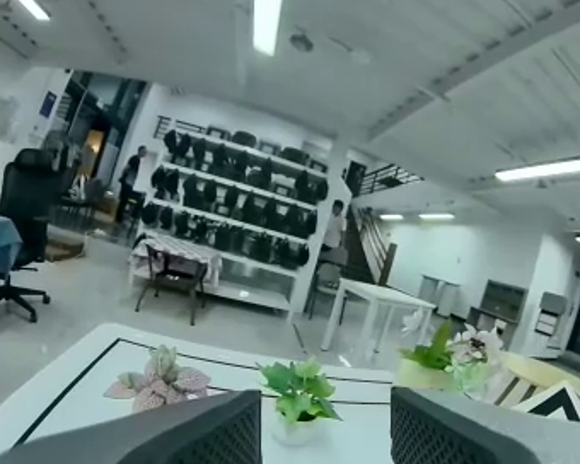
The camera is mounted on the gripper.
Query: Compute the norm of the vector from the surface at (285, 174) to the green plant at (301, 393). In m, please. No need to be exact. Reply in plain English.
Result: Roughly 3.2 m in a straight line.
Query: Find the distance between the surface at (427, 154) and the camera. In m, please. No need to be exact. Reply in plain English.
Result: Its depth is about 3.7 m.
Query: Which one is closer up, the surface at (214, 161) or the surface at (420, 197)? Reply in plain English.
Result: I'd say the surface at (214, 161).
